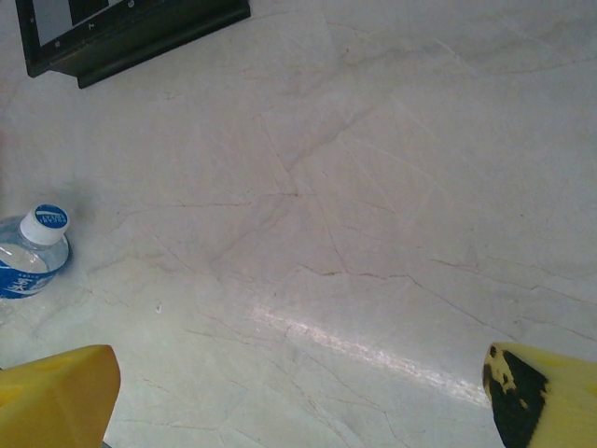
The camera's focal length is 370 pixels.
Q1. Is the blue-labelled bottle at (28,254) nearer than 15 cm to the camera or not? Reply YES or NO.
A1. NO.

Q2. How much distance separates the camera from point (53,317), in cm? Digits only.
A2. 37.7

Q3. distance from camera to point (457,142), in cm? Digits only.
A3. 18.6

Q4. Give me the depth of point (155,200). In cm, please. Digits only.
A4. 29.0

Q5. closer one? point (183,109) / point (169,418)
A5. point (183,109)

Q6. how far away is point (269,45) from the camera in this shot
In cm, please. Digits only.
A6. 23.0

